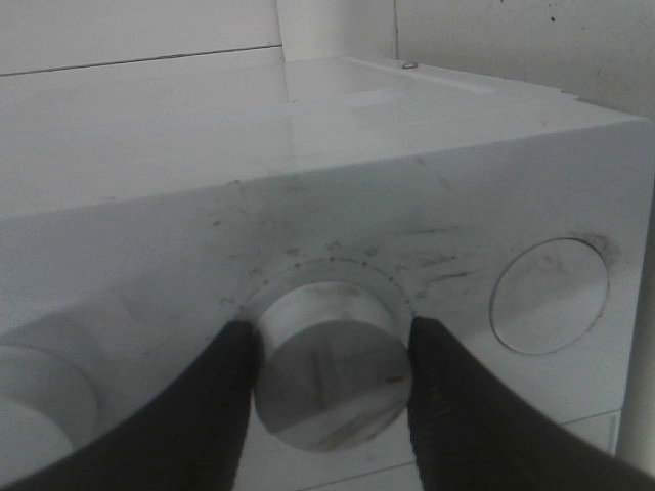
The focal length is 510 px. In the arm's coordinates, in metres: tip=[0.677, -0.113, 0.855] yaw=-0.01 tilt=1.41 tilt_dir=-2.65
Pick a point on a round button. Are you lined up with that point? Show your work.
Round button: at (551, 297)
Spot straight below the gripper: (328, 358)
Gap right in the picture ≈ -0.010 m, ignoring height (the point only appears right of the landing spot because of the viewpoint)
Gap up in the picture ≈ -0.005 m, ignoring height (the point only appears above the landing spot because of the viewpoint)
Picture right, in the arm's axes = (cos(yaw), sin(yaw)) = (cos(-0.01), sin(-0.01)) = (1.000, -0.010)
Picture up, in the arm's axes = (-sin(yaw), cos(yaw)) = (0.010, 1.000)
Move = gap right × picture right + gap up × picture up = -0.010 × (1.000, -0.010) + (-0.005) × (0.010, 1.000) = (-0.010, -0.005) m
New position = tip + move = (0.677, -0.113) + (-0.010, -0.005) = (0.667, -0.118) m
Length of the move = √((-0.010)² + (-0.005)²) = 0.011 m
Lined up (within 0.02 m)? 0.011 < 0.02, so yes
